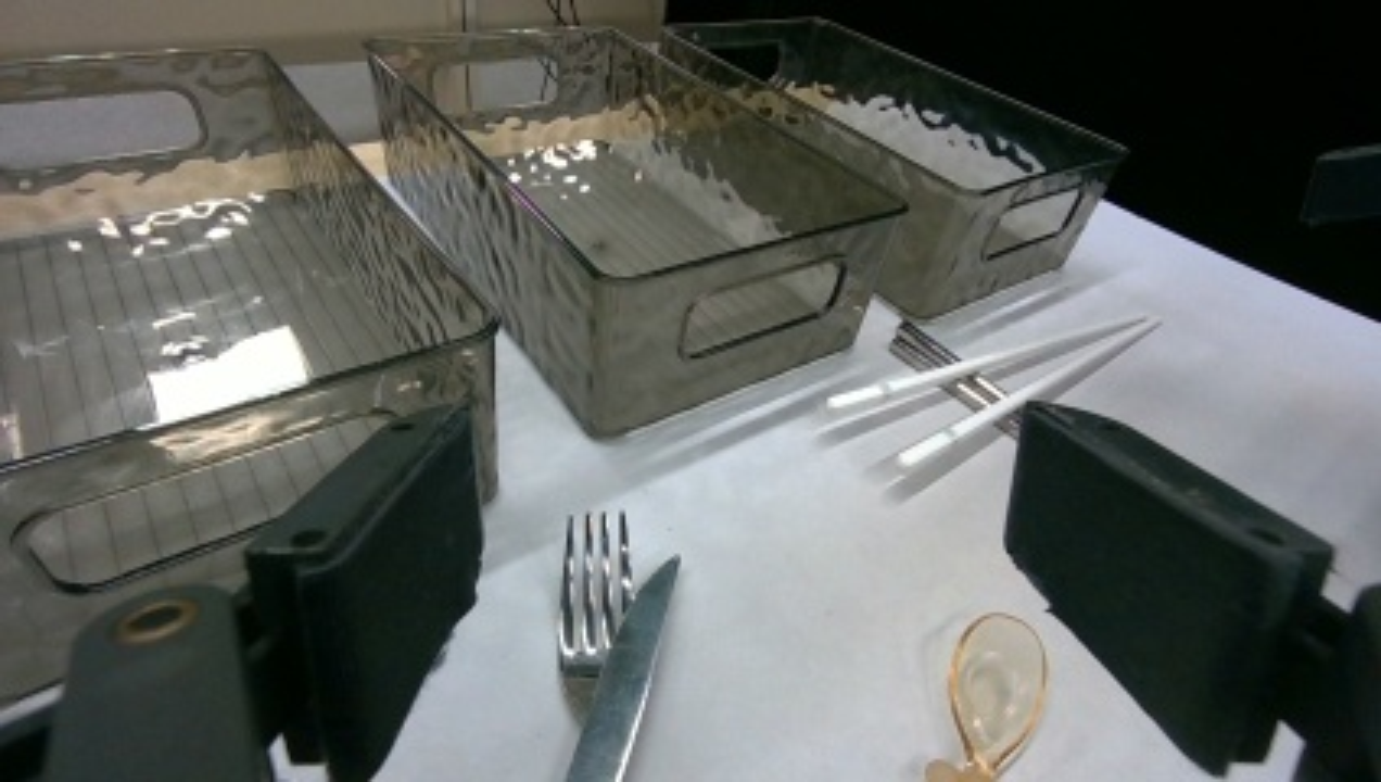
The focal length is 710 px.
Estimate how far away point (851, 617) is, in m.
0.235
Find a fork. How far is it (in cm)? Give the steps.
Location: (591, 610)
Edges: (589, 706), (602, 514)
Size in pixels = sqrt((602 - 589)**2 + (706 - 514)**2) = 192 px
Real size ~ 6.1 cm
Depth = focal length * real size / size in pixels = 710 * 6.1 / 192 = 22.6 cm
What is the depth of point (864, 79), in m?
0.529
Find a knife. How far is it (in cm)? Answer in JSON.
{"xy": [626, 676], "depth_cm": 20.4}
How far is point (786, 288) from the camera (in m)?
0.379
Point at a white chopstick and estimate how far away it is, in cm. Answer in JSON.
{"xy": [923, 451], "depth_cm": 30.1}
